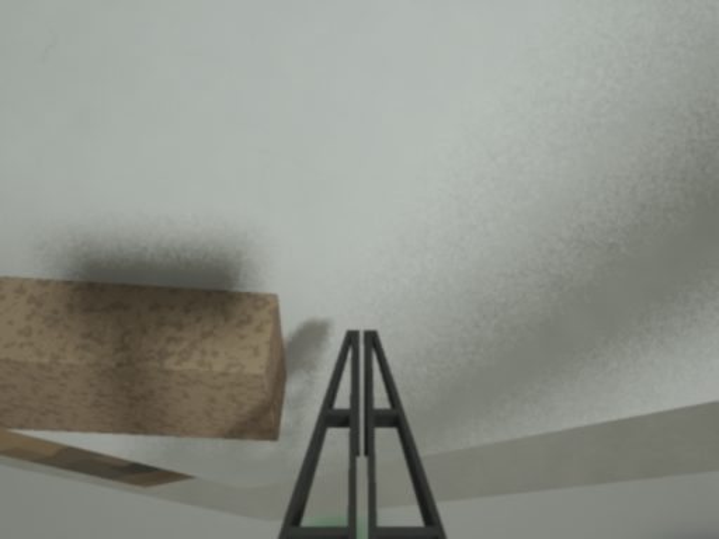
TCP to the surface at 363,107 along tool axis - 0.030 metres
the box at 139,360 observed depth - 0.148 metres
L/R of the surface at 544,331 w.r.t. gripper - right
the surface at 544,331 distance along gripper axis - 0.030 metres
